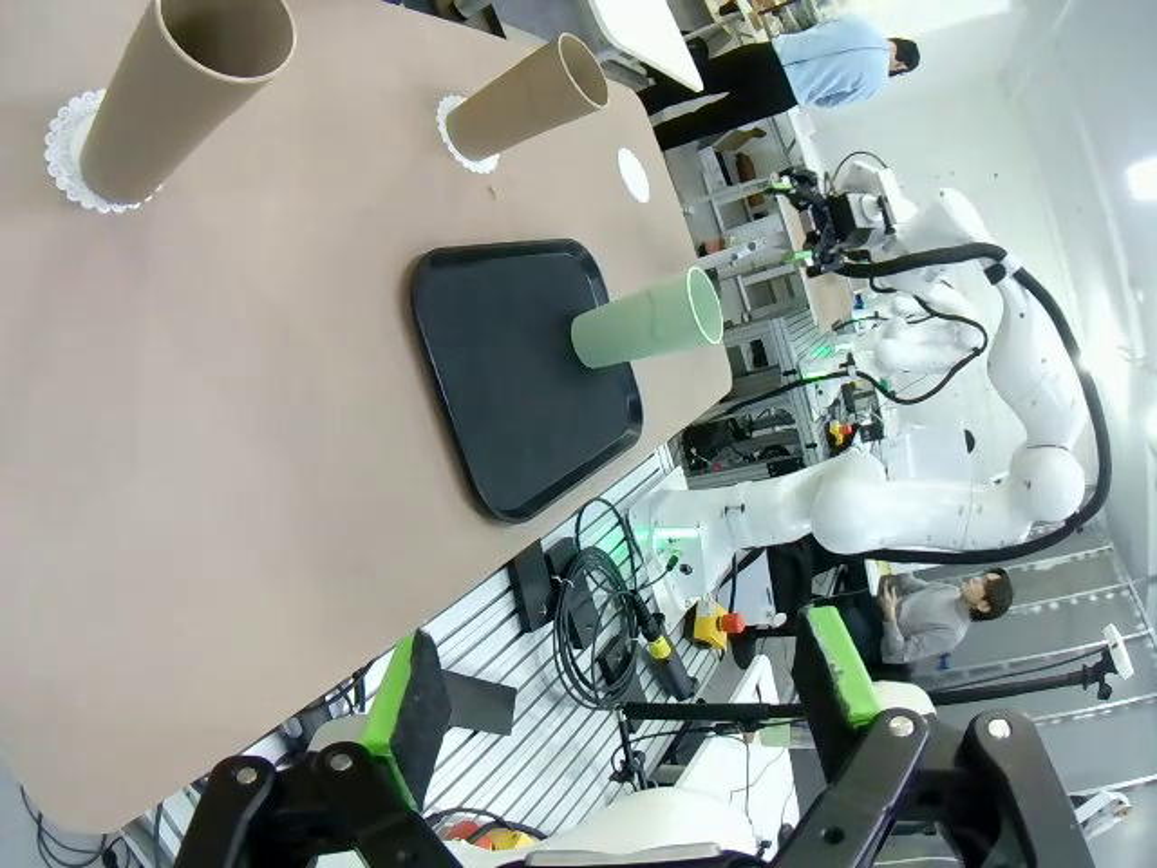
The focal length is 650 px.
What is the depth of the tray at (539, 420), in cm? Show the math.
True span: about 26.6 cm
Edges: (490, 245), (570, 489)
Span in the image = sqrt((570 - 490)^2 + (489 - 245)^2) = 257 px
Depth = focal length * true span / span in the image = 650 * 26.6 / 257 = 67.3 cm
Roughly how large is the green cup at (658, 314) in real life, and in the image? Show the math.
True span: about 17.0 cm
Edges: (572, 332), (717, 303)
Span in the image = sqrt((717 - 572)^2 + (332 - 303)^2) = 148 px
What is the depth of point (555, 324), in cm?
72.7
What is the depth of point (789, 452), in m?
2.668
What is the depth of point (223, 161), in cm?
40.7
